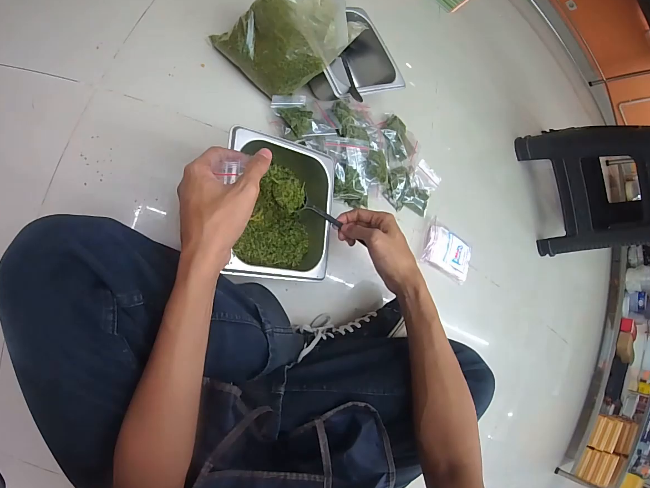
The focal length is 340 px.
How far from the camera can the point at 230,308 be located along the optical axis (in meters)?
0.345

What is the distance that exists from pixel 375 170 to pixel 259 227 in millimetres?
229

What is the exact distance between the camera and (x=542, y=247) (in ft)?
2.969

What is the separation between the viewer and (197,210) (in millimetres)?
267

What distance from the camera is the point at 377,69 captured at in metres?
0.548

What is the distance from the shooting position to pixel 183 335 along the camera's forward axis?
0.250 meters

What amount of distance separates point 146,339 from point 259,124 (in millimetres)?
370

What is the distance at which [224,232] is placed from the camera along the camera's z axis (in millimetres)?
270

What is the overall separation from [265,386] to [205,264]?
0.649 feet

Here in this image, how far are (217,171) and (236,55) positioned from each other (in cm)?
26.0

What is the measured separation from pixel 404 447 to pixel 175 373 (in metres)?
0.306

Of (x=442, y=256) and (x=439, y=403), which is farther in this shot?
(x=442, y=256)

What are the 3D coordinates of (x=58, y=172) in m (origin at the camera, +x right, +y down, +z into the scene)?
(-0.355, -0.112, 0.357)

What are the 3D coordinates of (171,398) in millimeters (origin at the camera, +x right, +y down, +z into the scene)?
(-124, 128, 241)

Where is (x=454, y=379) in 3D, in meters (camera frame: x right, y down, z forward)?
(0.156, 0.146, 0.350)

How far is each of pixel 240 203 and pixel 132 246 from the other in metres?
0.102

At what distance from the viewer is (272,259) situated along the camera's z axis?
43.0 centimetres

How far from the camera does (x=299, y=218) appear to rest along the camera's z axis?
1.600 ft

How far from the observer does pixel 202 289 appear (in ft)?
0.855
